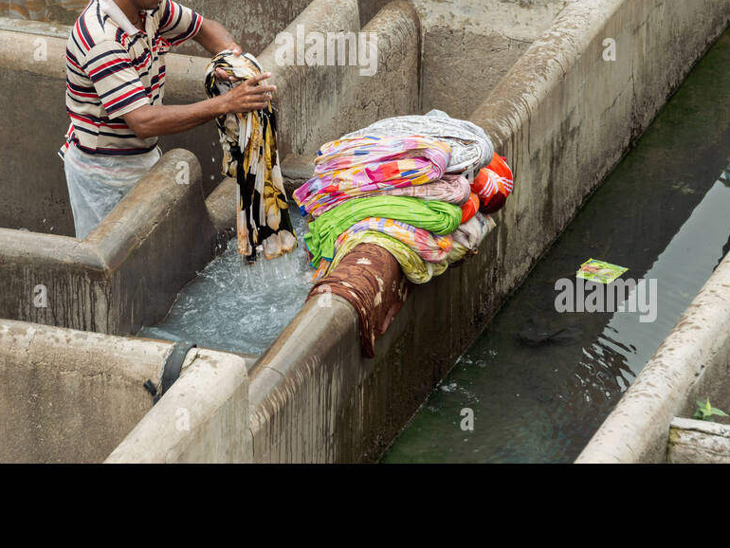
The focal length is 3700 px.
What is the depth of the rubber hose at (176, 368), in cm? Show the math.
Edges: (189, 342), (158, 398)
Actual size ≈ 18.2 cm
Size in pixels = √((189 − 158)² + (398 − 342)²) = 64 px
Depth = focal length × actual size / size in pixels = 3700 × 18.2 / 64 = 1052.2 cm
